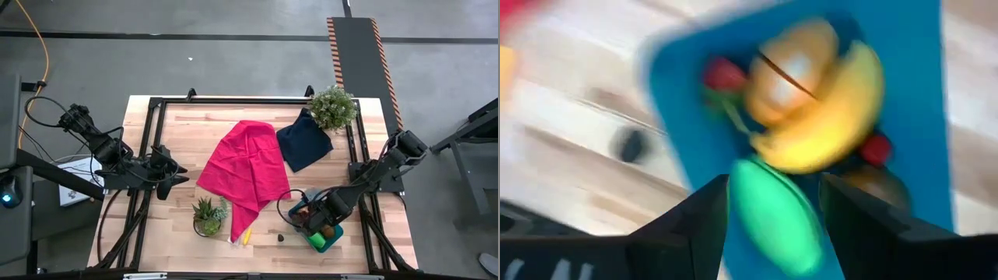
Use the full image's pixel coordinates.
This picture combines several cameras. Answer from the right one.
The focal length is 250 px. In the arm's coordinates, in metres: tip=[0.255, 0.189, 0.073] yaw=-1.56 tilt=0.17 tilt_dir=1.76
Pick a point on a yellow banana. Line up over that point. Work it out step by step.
Yellow banana: pixel (835, 123)
Where the gripper would land: (785, 141)
Offset right in the image ≈ 0.027 m
Offset up in the image ≈ 0.013 m
Image right, in the arm's axes = (cos(yaw), sin(yaw)) = (cos(-1.56), sin(-1.56)) = (0.011, -1.000)
Image up, in the arm's axes = (-sin(yaw), cos(yaw)) = (1.000, 0.011)
Move = offset right * image right + offset up * image up = 0.027 * (0.011, -1.000) + 0.013 * (1.000, 0.011) = (0.013, -0.027) m
Target = tip + move = (0.255, 0.189) + (0.013, -0.027) = (0.268, 0.162) m
Length of the move = sqrt(0.013^2 + (-0.027)^2) = 0.030 m
Lined up before moving (within 0.02 m)? 0.030 >= 0.02, so no
